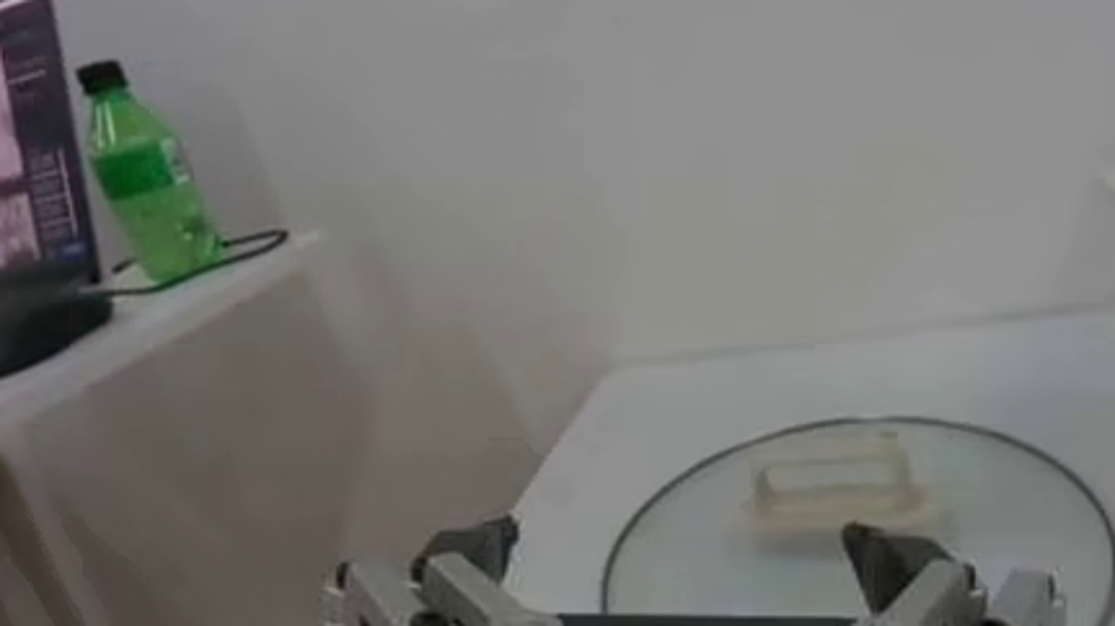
the green bottle at 135,148 distance from lens: 63 centimetres
gripper opening for the green bottle at 135,148: 6 centimetres
longest side of the green bottle at 135,148: 17 centimetres
